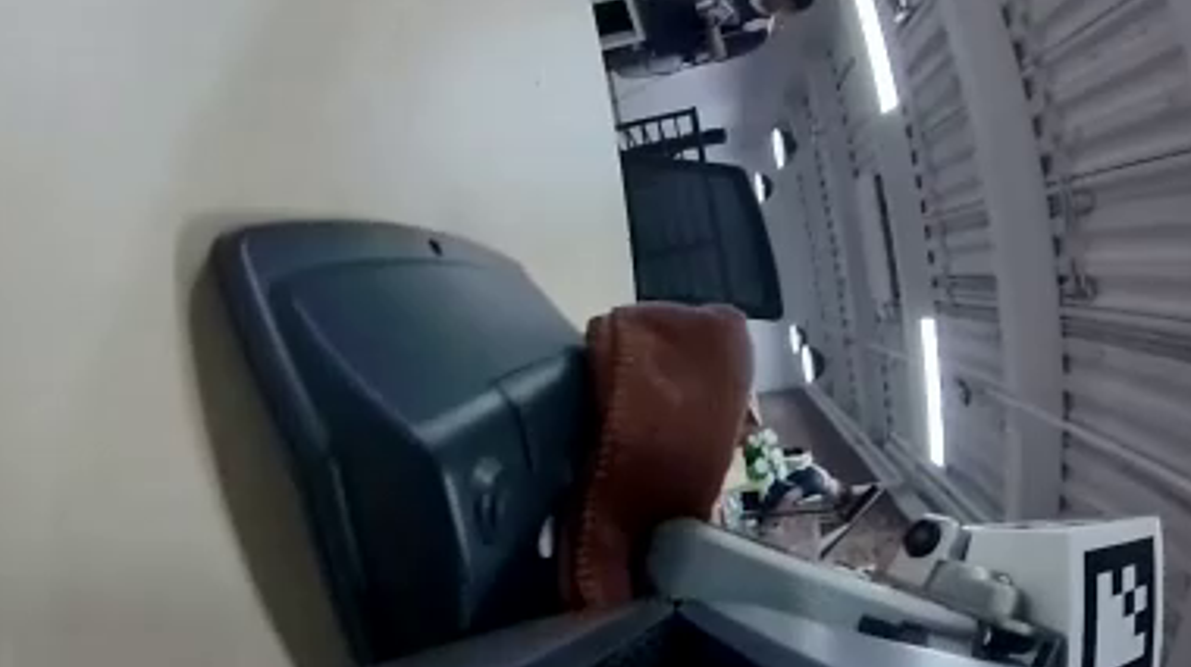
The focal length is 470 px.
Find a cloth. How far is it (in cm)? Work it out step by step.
Position in the image: (662, 433)
Edge pixels: (591, 449), (727, 470)
Size in the image = √((727 − 591)² + (470 − 449)²) = 138 px
True size ≈ 4.1 cm
Depth = focal length × true size ÷ size in the image = 470 × 4.1 ÷ 138 = 14.0 cm
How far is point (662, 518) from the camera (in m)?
0.13
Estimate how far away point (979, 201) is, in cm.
301.6
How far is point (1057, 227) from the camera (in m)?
2.32
